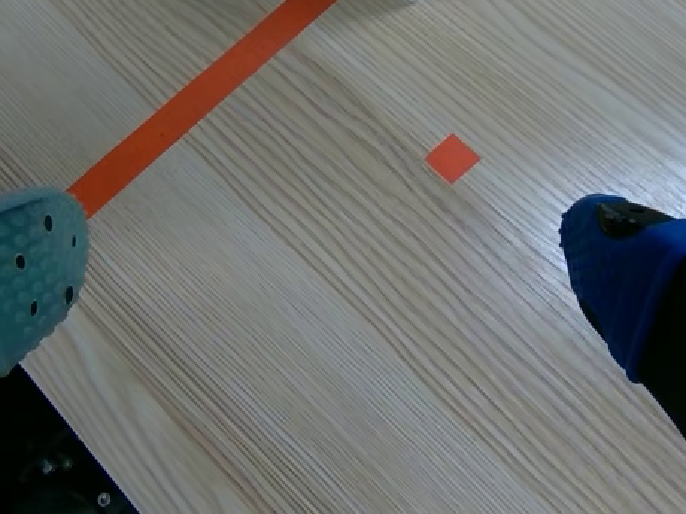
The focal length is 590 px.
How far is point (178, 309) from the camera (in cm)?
26.7
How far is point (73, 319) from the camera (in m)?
0.27
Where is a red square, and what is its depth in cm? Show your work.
Position in the image: (451, 158)
Endpoints: (438, 173), (466, 145)
Apparent size = √((466 − 438)² + (173 − 145)²) = 40 px
Physical size ≈ 2.0 cm
Depth = focal length × physical size / apparent size = 590 × 2.0 / 40 = 29.5 cm
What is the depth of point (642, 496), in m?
0.24
